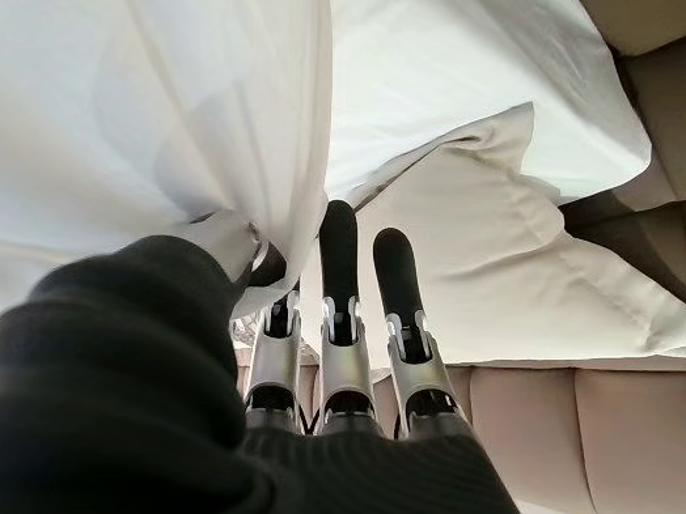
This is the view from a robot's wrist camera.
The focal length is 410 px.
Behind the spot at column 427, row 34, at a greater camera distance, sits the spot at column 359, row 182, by 16.8 cm.
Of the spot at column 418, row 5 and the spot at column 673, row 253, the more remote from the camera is the spot at column 673, row 253.
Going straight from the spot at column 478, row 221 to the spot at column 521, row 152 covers 9.4 cm.
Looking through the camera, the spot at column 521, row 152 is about 50.1 cm away.
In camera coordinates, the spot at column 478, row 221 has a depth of 54.1 cm.
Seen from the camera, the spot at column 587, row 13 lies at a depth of 49.9 cm.
